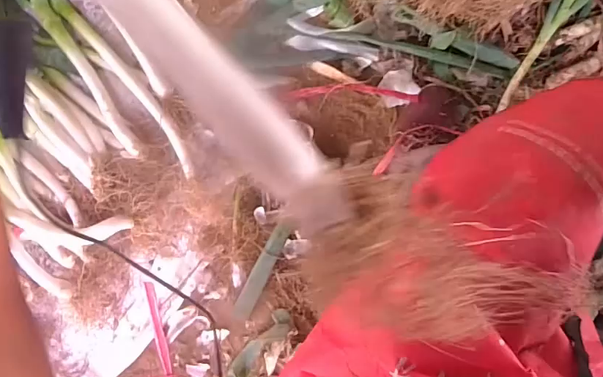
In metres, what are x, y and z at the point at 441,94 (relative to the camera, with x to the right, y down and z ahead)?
(0.236, -0.156, 0.720)

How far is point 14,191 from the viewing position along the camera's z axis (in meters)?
0.721

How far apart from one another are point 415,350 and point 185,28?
256 mm

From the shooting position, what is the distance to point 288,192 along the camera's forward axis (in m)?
0.198

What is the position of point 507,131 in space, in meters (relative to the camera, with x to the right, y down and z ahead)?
(0.180, -0.048, 0.361)

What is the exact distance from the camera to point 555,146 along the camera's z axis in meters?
0.312

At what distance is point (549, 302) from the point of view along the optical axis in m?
0.299

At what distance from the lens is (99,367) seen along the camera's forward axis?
32.02 inches

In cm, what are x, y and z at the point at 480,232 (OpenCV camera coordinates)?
(12.3, 3.1, 29.3)

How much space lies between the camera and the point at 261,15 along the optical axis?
2.404ft

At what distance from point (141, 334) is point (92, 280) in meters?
0.140

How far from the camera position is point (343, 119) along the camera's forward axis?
752 mm

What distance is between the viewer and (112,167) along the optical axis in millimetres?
727

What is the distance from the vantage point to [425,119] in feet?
2.252
